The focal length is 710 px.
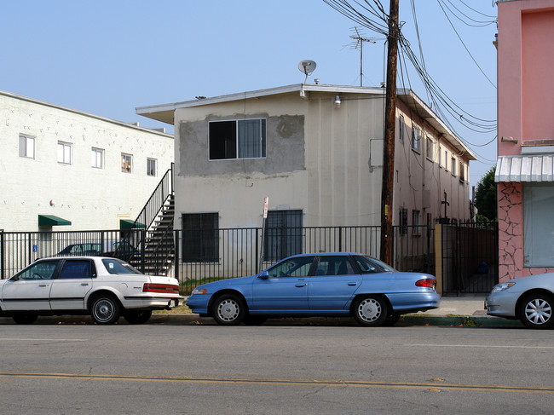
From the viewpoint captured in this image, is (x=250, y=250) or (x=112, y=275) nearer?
(x=112, y=275)

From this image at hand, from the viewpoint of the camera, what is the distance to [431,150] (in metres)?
28.6

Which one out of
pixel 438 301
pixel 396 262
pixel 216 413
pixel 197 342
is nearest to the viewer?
pixel 216 413

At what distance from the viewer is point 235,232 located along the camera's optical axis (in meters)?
23.0

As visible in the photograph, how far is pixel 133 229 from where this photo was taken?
21.6 m

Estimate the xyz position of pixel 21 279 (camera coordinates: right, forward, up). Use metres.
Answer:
(-5.67, 15.85, -1.59)

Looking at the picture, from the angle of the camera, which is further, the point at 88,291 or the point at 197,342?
the point at 88,291

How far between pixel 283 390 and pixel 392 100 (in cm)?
1107

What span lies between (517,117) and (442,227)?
364cm

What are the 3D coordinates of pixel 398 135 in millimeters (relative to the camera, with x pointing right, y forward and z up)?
(3968, 23328, 2367)

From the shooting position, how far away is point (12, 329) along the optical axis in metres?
14.4

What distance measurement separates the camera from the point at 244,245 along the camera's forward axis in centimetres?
2283

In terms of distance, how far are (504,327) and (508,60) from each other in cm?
716

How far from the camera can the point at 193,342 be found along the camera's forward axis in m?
11.4

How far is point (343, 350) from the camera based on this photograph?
10.2 meters

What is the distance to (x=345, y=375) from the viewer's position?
8.20 metres

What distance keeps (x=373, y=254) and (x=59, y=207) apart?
1879cm

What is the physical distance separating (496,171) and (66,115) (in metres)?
23.9

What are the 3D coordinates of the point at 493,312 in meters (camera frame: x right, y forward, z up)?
(3.96, 13.10, -1.92)

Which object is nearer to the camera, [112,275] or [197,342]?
[197,342]

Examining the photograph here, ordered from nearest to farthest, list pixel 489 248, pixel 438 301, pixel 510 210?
pixel 438 301 → pixel 510 210 → pixel 489 248

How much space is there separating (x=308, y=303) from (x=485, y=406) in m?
7.40

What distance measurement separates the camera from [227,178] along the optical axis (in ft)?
77.2
